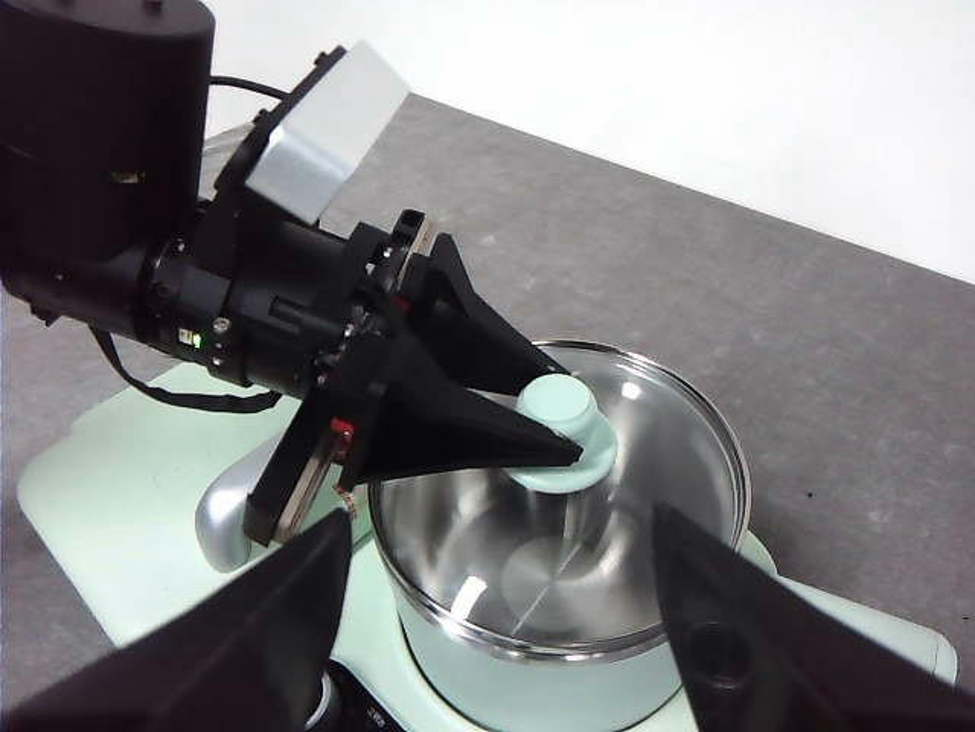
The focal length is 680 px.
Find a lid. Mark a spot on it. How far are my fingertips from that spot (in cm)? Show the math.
Where the fingertips would meet: at (505, 528), depth ~ 12.3 cm
Lid: at (526, 572), depth ~ 30.3 cm
Forward = object depth - fingertip depth = 30.3 - 12.3 = 18.0 cm
Right of the fingertips ~ 1.1 cm
Down from the fingertips ~ 6.2 cm
Total distance = sqrt(forward**2 + right**2 + down**2) = sqrt(18.0**2 + 1.1**2 + 6.2**2) = 19.1 cm
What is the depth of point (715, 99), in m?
0.67
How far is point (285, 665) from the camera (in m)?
0.09
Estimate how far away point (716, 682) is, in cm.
9.4
